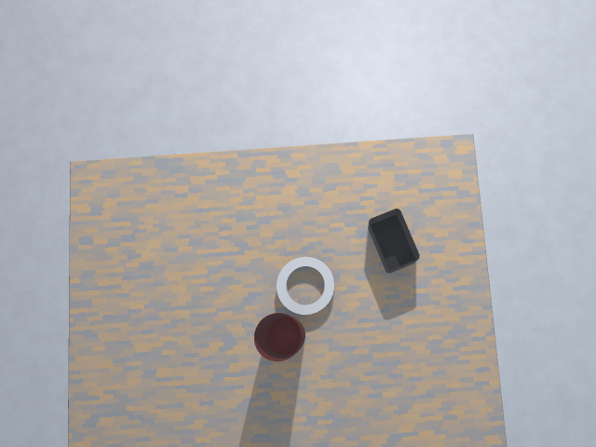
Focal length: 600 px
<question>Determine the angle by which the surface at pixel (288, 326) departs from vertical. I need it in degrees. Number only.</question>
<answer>90</answer>
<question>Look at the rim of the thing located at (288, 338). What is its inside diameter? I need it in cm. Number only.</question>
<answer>8.3</answer>
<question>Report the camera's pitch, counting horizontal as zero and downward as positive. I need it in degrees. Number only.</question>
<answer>79</answer>
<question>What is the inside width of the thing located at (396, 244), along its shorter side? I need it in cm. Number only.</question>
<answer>6.3</answer>
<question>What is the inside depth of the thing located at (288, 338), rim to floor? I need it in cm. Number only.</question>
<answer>12.4</answer>
